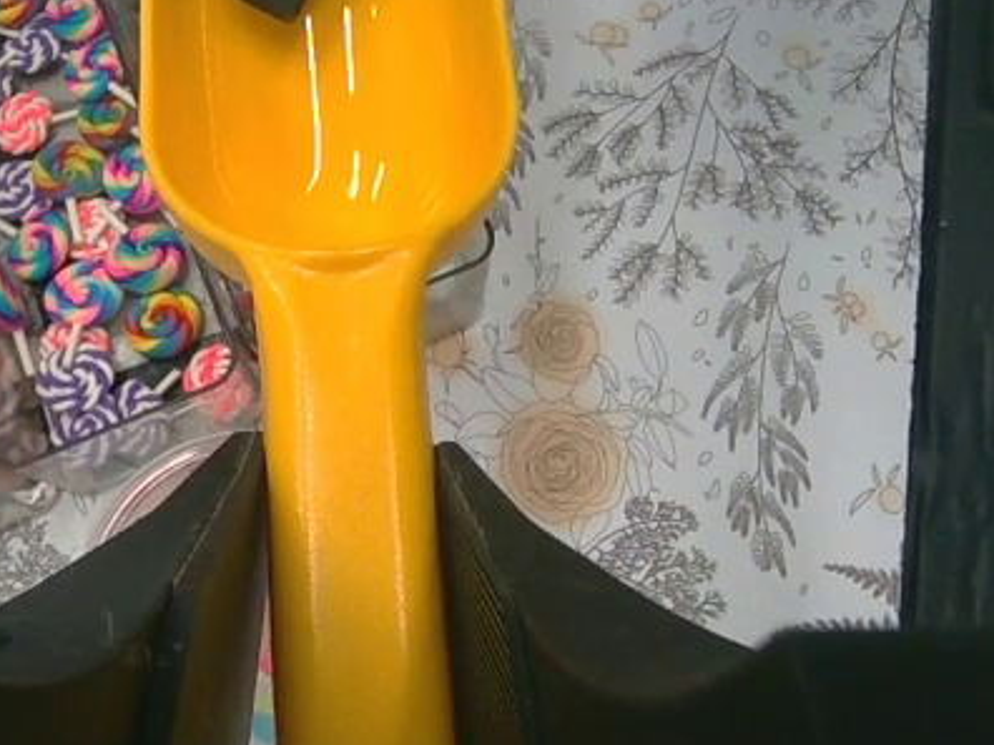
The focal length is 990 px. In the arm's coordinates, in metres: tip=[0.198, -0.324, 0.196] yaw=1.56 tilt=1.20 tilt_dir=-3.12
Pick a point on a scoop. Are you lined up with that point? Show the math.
Scoop: pixel (332, 144)
Going straight down, the gripper lands at: (345, 459)
Offset right in the picture ≈ -0.003 m
Offset up in the picture ≈ 0.056 m
Picture right, in the arm's axes = (cos(yaw), sin(yaw)) = (cos(1.56), sin(1.56)) = (0.011, 1.000)
Picture up, in the arm's axes = (-sin(yaw), cos(yaw)) = (-1.000, 0.011)
Move = offset right × picture right + offset up × picture up = -0.003 × (0.011, 1.000) + 0.056 × (-1.000, 0.011) = (-0.056, -0.002) m
Goal = tip + move = (0.198, -0.324) + (-0.056, -0.002) = (0.142, -0.326) m
Distance to move = √((-0.056)² + (-0.002)²) = 0.056 m
Lined up (within 0.02 m)? 0.056 ≥ 0.02, so no
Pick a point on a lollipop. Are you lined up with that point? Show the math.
Lollipop: pixel (159, 319)
Going straight down, the gripper lands at: (345, 459)
Offset right in the picture ≈ -0.082 m
Offset up in the picture ≈ 0.084 m
Picture right, in the arm's axes = (cos(yaw), sin(yaw)) = (cos(1.56), sin(1.56)) = (0.011, 1.000)
Picture up, in the arm's axes = (-sin(yaw), cos(yaw)) = (-1.000, 0.011)
Move = offset right × picture right + offset up × picture up = -0.082 × (0.011, 1.000) + 0.084 × (-1.000, 0.011) = (-0.085, -0.081) m
Goal = tip + move = (0.198, -0.324) + (-0.085, -0.081) = (0.113, -0.405) m
Distance to move = √((-0.085)² + (-0.081)²) = 0.117 m
Lined up (within 0.02 m)? 0.117 ≥ 0.02, so no
